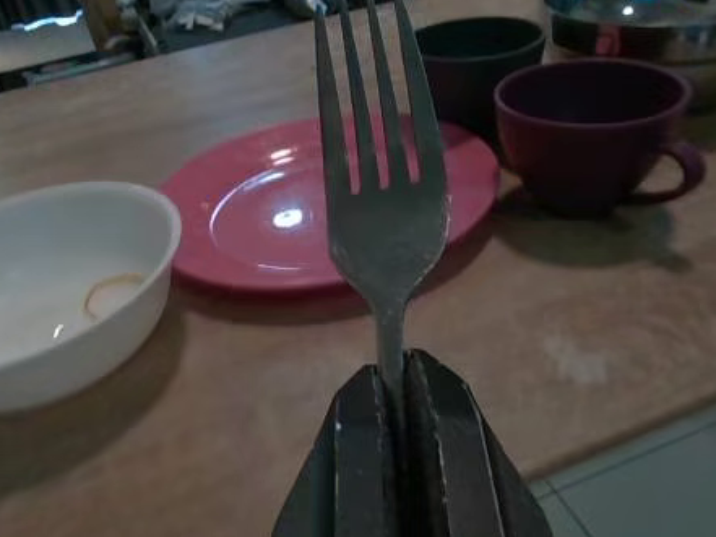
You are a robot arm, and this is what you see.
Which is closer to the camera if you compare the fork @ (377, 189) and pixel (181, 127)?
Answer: The fork @ (377, 189) sits closer.
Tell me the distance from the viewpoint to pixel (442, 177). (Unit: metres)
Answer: I'd say 0.130 m.
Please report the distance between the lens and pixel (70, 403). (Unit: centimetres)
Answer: Approximately 26.8 cm.
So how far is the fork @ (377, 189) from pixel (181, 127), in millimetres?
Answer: The distance is about 438 mm.
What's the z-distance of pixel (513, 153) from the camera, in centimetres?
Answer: About 35.5 cm from the camera.
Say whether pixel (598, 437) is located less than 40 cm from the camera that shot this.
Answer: yes
